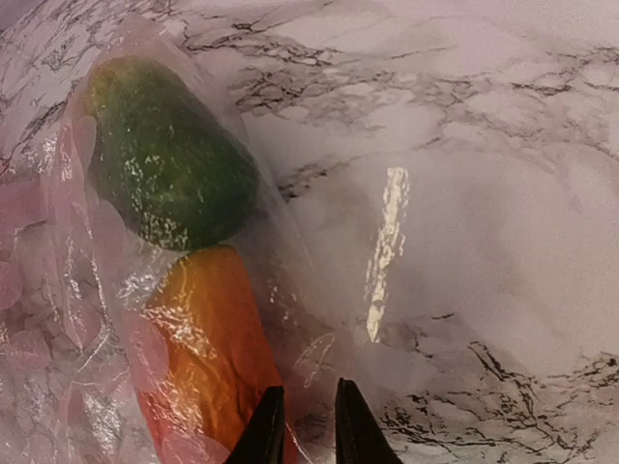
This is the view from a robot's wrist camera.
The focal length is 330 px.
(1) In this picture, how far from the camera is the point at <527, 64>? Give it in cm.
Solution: 11.3 cm
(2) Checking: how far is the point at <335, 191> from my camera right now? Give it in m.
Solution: 0.132 m
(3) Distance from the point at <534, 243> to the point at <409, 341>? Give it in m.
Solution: 0.061 m
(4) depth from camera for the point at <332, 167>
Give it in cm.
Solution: 13.4 cm
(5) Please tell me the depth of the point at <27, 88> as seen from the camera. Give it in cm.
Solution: 25.5 cm
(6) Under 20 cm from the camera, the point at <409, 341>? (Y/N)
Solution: Y
